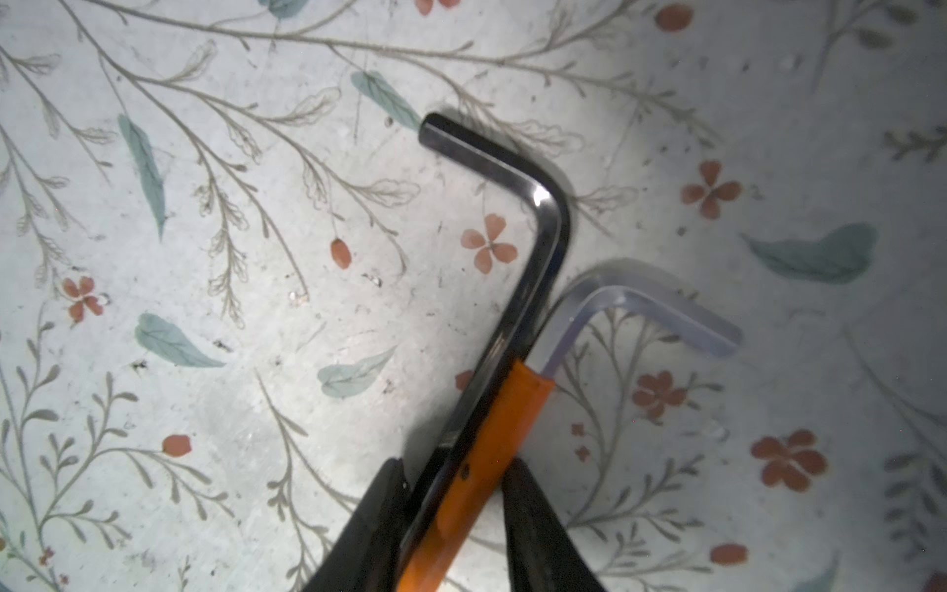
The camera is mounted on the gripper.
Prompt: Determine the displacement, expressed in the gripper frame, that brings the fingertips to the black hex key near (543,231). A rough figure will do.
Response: Right 0.02 meters, up 0.06 meters, forward 0.02 meters

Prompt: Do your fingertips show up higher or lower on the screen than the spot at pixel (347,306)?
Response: Lower

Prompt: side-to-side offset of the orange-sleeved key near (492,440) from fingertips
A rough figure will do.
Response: Right 0.01 meters

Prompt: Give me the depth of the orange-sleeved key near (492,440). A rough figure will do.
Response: 0.09 meters

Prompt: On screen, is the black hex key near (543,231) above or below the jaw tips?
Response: Above

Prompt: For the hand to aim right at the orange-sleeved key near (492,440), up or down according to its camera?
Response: Up

